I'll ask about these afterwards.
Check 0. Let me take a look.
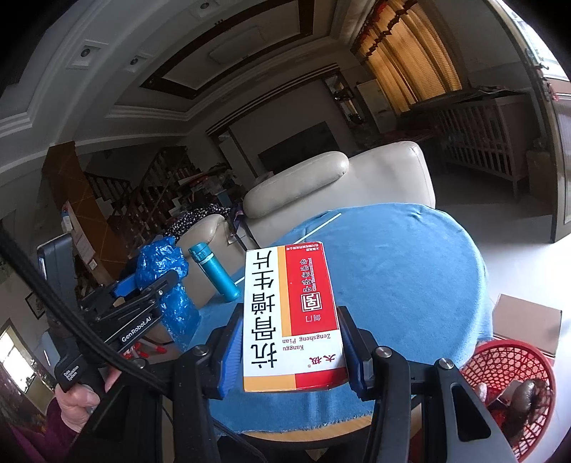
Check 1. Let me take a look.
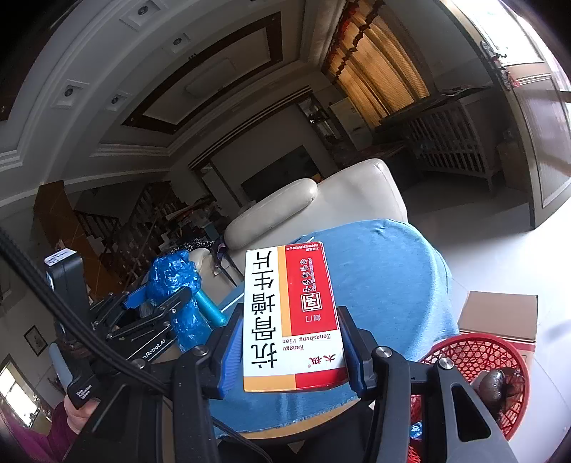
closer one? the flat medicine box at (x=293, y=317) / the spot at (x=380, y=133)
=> The flat medicine box at (x=293, y=317).
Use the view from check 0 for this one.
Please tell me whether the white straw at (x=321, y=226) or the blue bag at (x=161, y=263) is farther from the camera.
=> The white straw.
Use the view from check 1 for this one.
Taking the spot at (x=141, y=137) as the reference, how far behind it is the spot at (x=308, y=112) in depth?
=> 1.51m.
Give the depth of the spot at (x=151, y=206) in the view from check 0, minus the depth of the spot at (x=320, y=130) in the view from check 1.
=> -1.43m.
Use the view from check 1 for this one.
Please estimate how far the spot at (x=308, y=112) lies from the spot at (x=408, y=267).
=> 5.00m.
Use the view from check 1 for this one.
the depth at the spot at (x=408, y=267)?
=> 0.47m.
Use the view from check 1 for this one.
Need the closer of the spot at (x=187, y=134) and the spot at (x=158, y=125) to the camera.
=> The spot at (x=158, y=125).
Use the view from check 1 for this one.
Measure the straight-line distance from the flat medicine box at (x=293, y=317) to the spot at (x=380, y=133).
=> 4.33m.
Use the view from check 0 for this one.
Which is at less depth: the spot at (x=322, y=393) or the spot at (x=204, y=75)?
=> The spot at (x=322, y=393).
